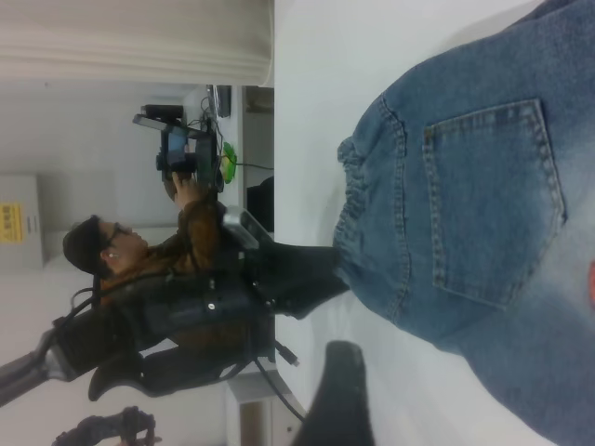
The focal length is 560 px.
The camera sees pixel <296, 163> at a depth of 29.5 in.
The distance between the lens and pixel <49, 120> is 115.5 in.
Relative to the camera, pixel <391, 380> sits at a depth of 20.3 in.
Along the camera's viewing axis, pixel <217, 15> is 35.3 in out.
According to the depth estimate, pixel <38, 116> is 114.7 in from the camera.
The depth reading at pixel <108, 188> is 121.4 in.
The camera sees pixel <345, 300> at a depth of 24.0 in.
